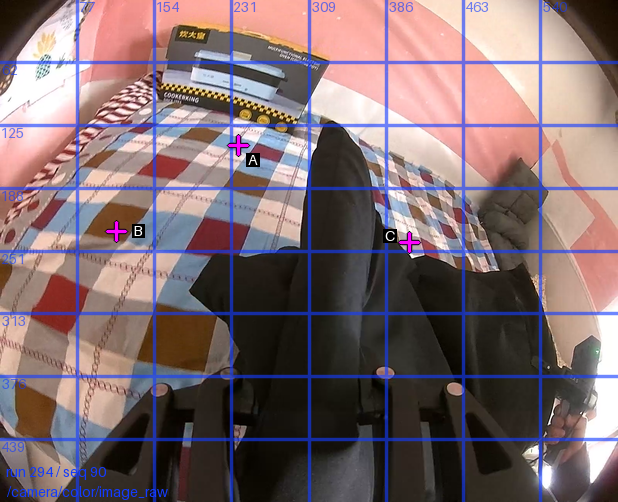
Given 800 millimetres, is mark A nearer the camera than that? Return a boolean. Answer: True
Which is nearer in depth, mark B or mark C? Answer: Mark B.
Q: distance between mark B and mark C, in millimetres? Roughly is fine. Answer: Roughly 570 millimetres.
